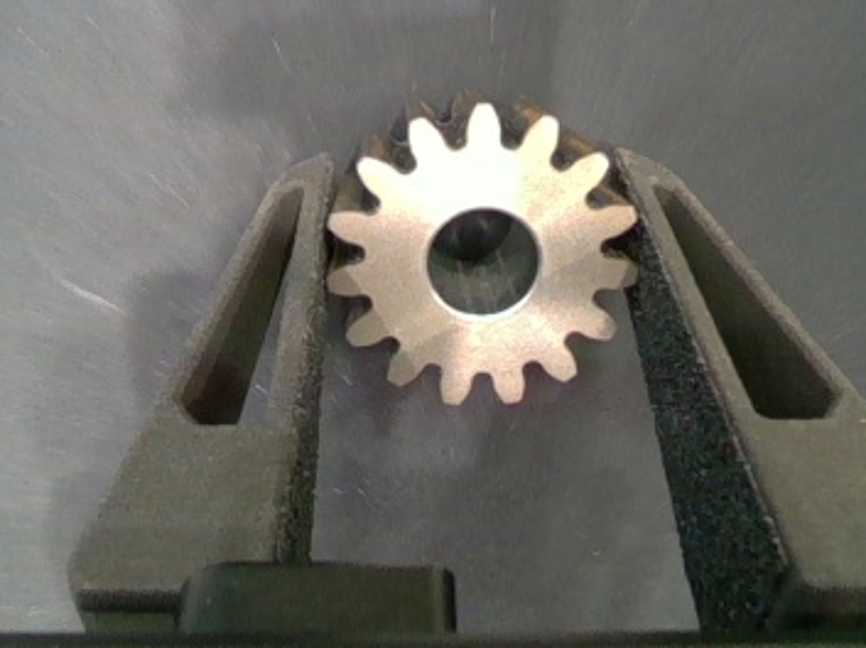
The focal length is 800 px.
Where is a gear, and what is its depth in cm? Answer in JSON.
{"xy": [486, 266], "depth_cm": 12.0}
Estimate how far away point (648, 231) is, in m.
0.100
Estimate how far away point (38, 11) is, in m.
0.126
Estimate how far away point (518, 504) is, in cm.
15.1
